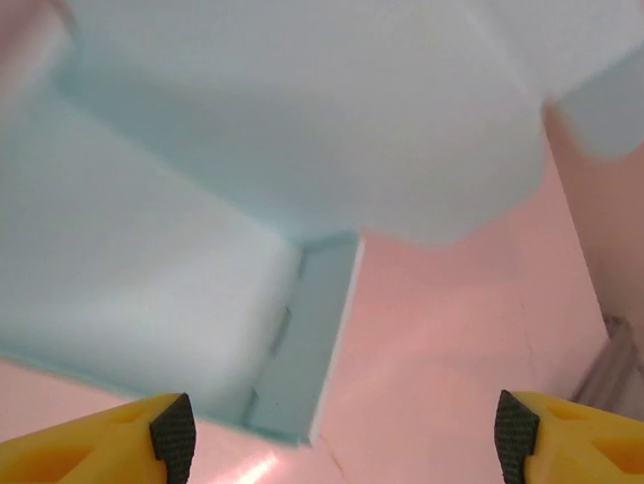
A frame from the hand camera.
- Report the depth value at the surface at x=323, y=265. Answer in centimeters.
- 24.2 cm
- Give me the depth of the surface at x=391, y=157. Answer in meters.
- 0.191 m
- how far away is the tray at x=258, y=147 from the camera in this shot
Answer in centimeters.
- 19.5 cm
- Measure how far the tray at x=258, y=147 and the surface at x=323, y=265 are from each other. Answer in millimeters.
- 77 mm
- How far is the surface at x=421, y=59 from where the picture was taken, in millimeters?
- 159 mm
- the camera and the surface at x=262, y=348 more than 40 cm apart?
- no
